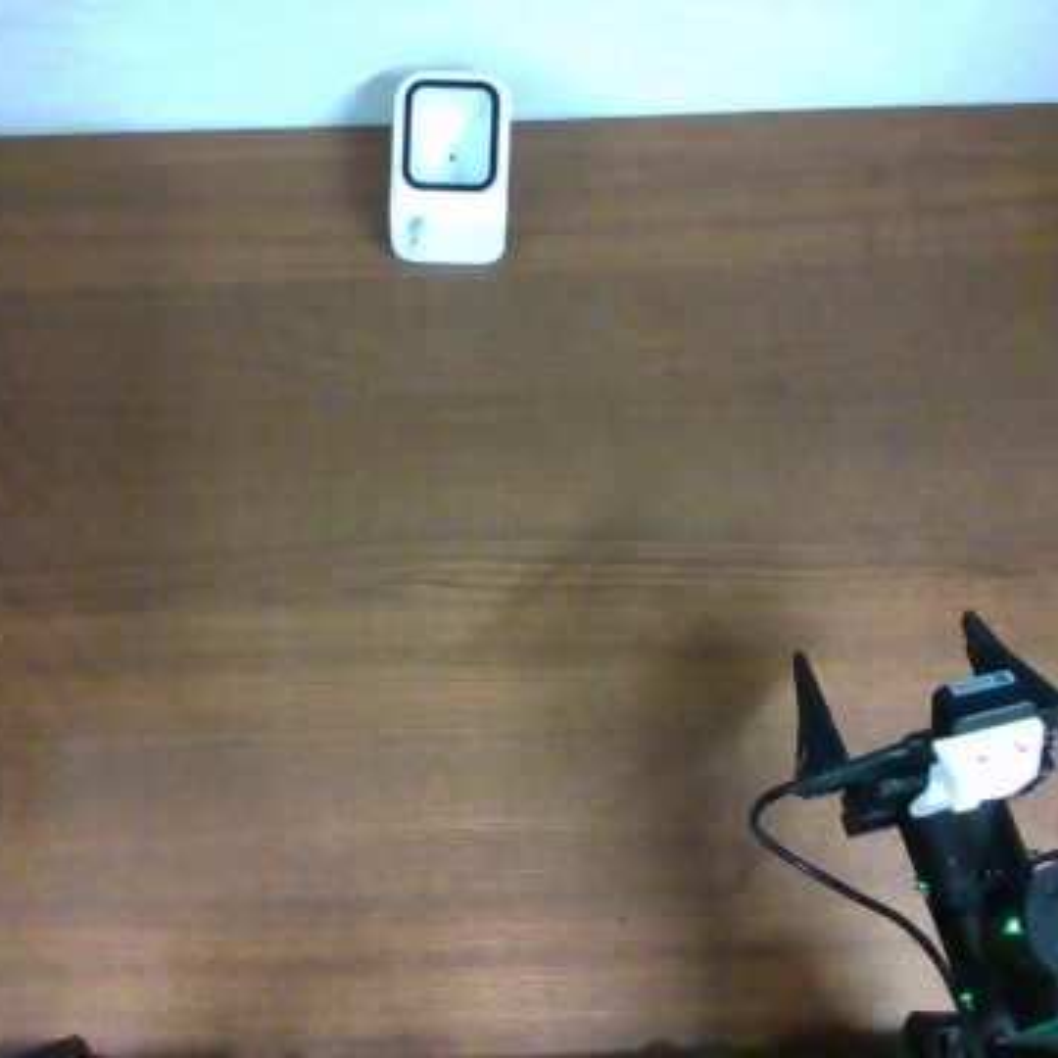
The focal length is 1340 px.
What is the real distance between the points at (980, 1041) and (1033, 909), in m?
0.111
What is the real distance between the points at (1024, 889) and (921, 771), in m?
0.100
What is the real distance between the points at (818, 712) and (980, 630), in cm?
10.7
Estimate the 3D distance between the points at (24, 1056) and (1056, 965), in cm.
50.5
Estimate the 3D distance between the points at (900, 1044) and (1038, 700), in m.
0.195
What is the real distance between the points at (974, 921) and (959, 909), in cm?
0.9
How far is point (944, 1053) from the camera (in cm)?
65.6
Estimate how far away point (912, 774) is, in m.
0.697
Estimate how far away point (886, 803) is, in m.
0.694
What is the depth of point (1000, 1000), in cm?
65.5
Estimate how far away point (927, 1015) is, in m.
0.707
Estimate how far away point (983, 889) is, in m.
0.684
